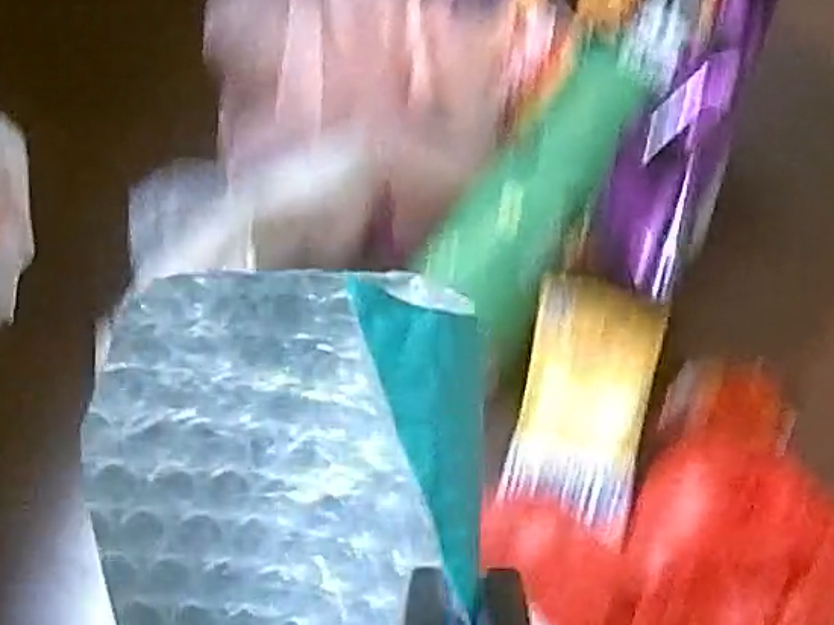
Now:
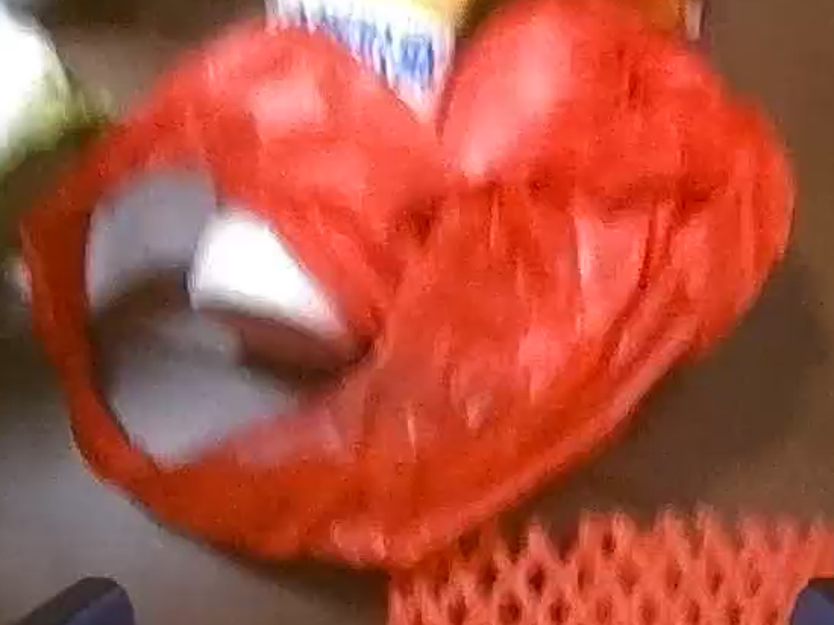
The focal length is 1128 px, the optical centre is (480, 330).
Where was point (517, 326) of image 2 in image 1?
out of view
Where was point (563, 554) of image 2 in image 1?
out of view
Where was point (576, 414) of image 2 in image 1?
out of view
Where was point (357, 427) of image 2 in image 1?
out of view
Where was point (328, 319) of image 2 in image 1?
out of view
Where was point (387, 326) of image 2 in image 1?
out of view
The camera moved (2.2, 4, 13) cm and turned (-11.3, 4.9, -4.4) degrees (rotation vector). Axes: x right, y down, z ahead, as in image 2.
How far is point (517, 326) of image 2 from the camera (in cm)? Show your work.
Same point in image 1: out of view, so can't triangulate
Estimated depth: about 21.6 cm
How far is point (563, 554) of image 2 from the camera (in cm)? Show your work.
Same point in image 1: out of view, so can't triangulate
Estimated depth: about 24.0 cm
